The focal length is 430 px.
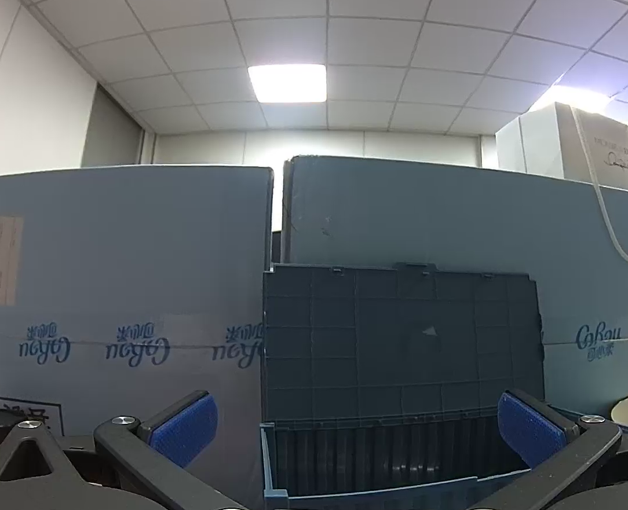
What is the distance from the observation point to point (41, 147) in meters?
2.444

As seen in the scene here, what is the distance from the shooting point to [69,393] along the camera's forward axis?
291 mm

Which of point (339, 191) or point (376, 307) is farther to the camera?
point (339, 191)

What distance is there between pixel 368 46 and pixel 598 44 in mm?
1582

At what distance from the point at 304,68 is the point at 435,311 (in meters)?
3.080

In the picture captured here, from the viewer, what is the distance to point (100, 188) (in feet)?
1.023

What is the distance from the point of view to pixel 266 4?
89.53 inches

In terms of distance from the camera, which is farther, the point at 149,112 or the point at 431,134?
the point at 431,134

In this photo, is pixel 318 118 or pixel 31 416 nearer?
pixel 31 416

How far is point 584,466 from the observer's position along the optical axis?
0.066 metres

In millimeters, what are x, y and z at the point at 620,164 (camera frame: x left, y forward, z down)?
(-304, 348, -98)

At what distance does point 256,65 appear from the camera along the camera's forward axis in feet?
9.814

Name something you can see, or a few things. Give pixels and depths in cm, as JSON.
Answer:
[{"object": "dark blue storage box", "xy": [387, 462], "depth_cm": 25.0}]

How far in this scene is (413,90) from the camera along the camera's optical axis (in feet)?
10.691

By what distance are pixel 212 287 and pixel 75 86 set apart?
327.8 cm

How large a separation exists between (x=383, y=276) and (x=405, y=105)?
360.6 cm

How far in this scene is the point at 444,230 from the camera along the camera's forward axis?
0.301 metres

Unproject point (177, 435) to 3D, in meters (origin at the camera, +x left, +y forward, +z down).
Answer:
(0.038, 0.105, 0.047)
